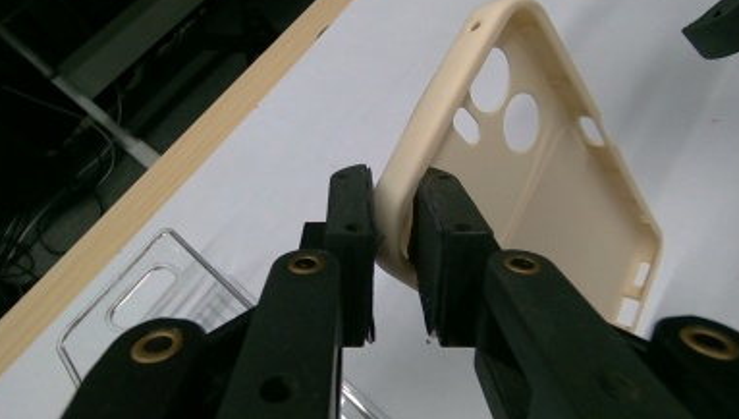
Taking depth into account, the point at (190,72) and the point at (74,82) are 52.3 cm apart.
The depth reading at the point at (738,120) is 27.5 cm.
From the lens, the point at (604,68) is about 33.1 cm away.
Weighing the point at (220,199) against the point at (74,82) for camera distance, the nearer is the point at (220,199).
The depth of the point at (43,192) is 156.4 cm.
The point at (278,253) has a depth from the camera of 33.8 cm.
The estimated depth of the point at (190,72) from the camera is 184.0 cm.
